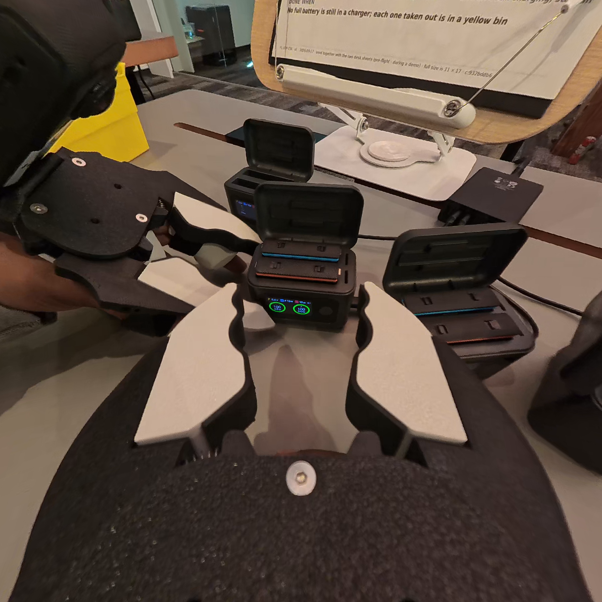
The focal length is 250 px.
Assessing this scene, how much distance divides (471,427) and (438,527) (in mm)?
27

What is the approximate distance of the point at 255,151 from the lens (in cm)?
26.7

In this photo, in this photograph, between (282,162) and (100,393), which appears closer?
(100,393)

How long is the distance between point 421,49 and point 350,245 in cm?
18.4

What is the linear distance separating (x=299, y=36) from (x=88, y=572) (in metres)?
0.399

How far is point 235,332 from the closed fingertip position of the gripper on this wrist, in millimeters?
57

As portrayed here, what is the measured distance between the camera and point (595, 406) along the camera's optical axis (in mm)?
121

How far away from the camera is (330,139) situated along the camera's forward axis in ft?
1.367

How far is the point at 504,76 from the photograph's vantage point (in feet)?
0.632

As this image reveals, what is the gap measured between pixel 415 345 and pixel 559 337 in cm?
19.8

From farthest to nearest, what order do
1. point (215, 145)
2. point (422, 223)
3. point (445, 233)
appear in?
point (215, 145) → point (422, 223) → point (445, 233)

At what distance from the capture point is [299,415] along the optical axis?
0.545 ft

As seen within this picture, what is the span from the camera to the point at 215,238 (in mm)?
192

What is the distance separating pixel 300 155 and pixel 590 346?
0.825 feet

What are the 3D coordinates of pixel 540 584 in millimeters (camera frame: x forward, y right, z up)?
(38, 36, -43)

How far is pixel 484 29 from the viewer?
0.631 ft

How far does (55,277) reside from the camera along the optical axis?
0.146m

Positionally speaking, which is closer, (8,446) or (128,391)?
(128,391)

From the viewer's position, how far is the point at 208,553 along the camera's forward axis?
0.133 feet

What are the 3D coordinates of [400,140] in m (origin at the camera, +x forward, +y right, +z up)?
(0.407, 0.161, 0.258)

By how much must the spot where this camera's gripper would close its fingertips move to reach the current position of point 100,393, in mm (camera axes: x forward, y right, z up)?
(32, -140, -73)

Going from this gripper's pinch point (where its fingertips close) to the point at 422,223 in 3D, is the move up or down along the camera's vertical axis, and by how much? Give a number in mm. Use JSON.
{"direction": "up", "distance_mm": 80}

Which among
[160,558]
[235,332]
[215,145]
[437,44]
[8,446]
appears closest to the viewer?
[160,558]

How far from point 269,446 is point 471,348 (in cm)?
13.1

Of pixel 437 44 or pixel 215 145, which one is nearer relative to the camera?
pixel 437 44

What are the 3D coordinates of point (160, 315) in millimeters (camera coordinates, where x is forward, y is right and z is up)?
(170, -95, -10)

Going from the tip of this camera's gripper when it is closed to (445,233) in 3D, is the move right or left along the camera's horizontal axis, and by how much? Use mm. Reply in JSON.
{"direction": "right", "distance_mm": 77}
